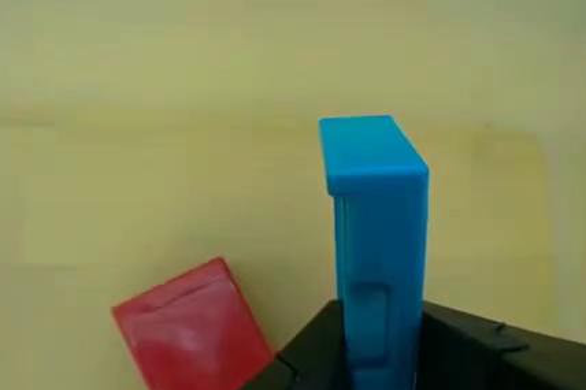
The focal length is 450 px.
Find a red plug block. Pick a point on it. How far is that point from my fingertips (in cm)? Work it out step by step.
Where the fingertips would meet: at (382, 322), depth ≈ 10.9 cm
Red plug block: at (200, 351), depth ≈ 12.3 cm
Ahead = object depth − fingertip depth = 12.3 − 10.9 = 1.4 cm
Right of the fingertips ≈ -4.9 cm
Down from the fingertips ≈ 1.0 cm
Straight-line distance = √(ahead² + right² + down²) = √(1.4² + (-4.9)² + 1.0²) = 5.2 cm
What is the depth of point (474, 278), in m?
0.154
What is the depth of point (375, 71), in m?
0.162
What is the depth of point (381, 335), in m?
0.082
